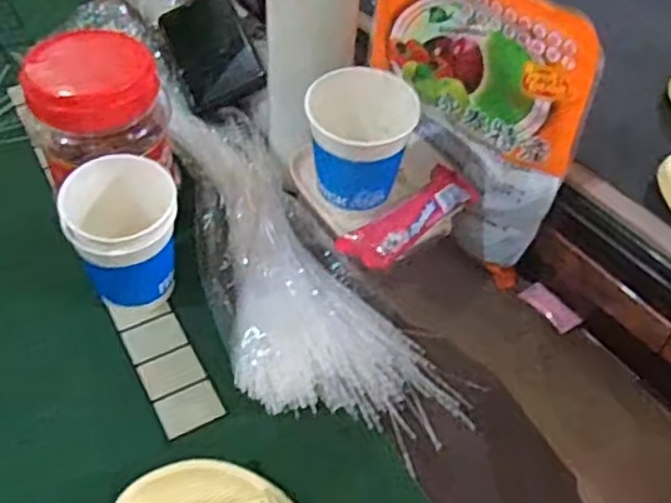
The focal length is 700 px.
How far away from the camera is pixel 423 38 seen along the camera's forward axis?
47.4cm

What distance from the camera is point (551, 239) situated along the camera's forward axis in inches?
20.49

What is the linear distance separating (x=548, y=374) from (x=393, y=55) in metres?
0.254

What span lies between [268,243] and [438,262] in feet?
0.467

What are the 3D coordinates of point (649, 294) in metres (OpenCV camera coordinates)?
(0.209, 0.029, 0.470)

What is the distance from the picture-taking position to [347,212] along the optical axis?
0.498 metres

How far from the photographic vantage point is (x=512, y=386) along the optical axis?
0.490m

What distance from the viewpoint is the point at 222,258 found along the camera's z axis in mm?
532

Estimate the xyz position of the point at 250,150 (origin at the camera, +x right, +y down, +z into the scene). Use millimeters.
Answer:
(-67, -80, 563)

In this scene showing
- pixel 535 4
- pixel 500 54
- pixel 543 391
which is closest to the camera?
pixel 535 4

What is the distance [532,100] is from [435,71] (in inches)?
3.07

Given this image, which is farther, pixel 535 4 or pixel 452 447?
pixel 452 447

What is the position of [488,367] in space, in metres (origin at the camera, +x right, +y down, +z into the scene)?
(0.109, 0.082, 0.500)

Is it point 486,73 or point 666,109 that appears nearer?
point 486,73

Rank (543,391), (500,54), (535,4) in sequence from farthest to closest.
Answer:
(543,391)
(500,54)
(535,4)

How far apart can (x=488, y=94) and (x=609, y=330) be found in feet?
0.644

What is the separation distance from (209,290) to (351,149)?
6.17 inches

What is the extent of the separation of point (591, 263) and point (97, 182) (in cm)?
33.9

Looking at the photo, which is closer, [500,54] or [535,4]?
[535,4]

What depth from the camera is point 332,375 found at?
17.76 inches

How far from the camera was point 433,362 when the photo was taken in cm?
48.8

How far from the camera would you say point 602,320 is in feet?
1.685

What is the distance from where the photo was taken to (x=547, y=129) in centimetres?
44.2
